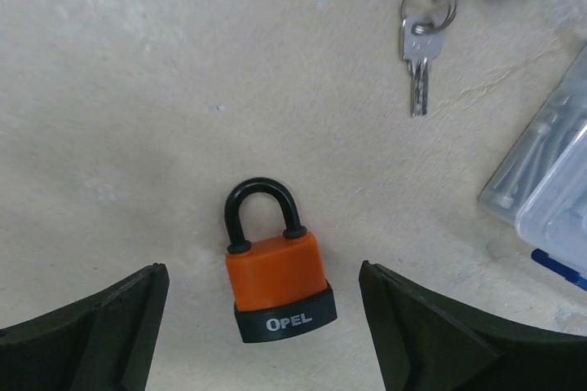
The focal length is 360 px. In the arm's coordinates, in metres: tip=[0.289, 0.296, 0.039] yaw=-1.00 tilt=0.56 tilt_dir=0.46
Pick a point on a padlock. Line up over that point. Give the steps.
Padlock: pixel (280, 285)
Going straight down, the gripper lands at: (264, 259)
Error right in the image ≈ 0.007 m
Error up in the image ≈ -0.013 m
Image right, in the arm's axes = (cos(yaw), sin(yaw)) = (cos(-1.00), sin(-1.00)) = (0.540, -0.841)
Image up, in the arm's axes = (-sin(yaw), cos(yaw)) = (0.841, 0.540)
Move = error right × image right + error up × image up = 0.007 × (0.540, -0.841) + (-0.013) × (0.841, 0.540) = (-0.007, -0.013) m
New position = tip + move = (0.289, 0.296) + (-0.007, -0.013) = (0.282, 0.283) m
Distance to move = √((-0.007)² + (-0.013)²) = 0.015 m
Already lined up (within 0.02 m)? 0.015 < 0.02, so yes
